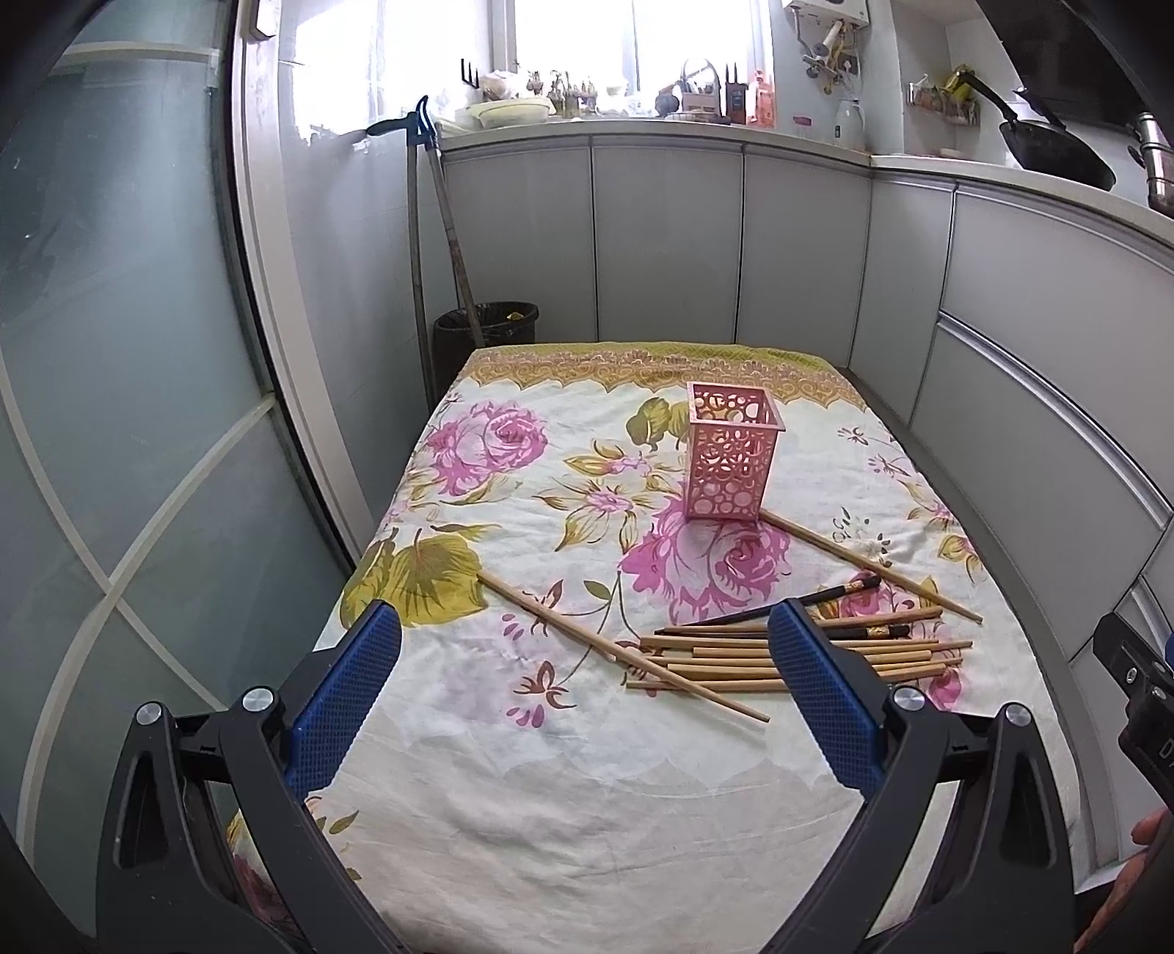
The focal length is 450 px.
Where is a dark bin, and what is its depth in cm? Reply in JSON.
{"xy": [507, 329], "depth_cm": 95.4}
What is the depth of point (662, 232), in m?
1.066
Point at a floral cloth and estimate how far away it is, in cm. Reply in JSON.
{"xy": [523, 803], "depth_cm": 20.3}
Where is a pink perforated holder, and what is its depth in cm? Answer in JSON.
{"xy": [735, 425], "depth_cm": 33.2}
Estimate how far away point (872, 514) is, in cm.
38.6
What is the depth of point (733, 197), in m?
0.987
